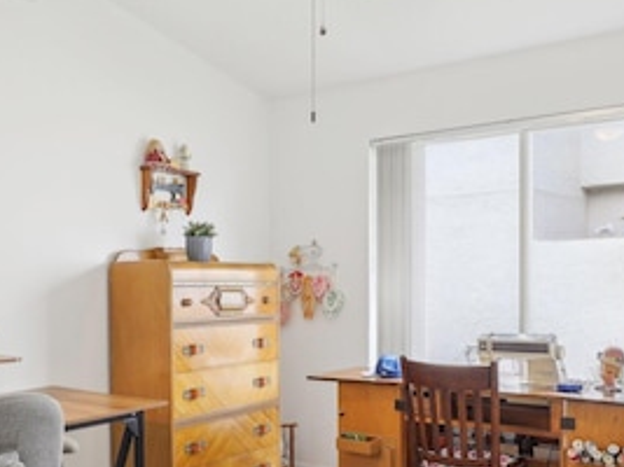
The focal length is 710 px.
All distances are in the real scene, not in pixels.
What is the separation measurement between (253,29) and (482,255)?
1.87 meters

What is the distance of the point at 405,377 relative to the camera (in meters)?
3.10

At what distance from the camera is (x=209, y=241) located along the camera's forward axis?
405cm

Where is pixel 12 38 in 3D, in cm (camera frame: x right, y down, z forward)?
(-147, -94, 361)

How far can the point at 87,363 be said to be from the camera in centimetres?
382

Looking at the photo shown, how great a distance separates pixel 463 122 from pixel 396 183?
23.2 inches

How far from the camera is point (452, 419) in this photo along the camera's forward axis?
9.75 ft

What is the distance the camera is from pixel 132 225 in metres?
4.09

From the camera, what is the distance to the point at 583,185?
12.9ft

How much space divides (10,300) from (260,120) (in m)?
2.20

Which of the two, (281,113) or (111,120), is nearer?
(111,120)

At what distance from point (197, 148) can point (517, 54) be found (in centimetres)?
198

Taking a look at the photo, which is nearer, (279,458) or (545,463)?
(545,463)

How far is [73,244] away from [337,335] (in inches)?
70.0

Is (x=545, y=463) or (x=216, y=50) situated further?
(x=216, y=50)

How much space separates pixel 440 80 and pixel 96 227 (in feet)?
7.14

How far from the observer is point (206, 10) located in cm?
404

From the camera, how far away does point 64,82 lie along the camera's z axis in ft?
12.5

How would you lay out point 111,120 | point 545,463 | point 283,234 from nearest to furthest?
point 545,463 → point 111,120 → point 283,234

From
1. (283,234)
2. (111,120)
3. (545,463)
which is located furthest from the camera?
(283,234)

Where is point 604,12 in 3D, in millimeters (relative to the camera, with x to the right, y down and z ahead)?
(1424, -1062, 3547)

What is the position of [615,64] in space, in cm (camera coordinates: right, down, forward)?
(156, -86, 372)

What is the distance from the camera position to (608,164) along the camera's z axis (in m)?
3.83
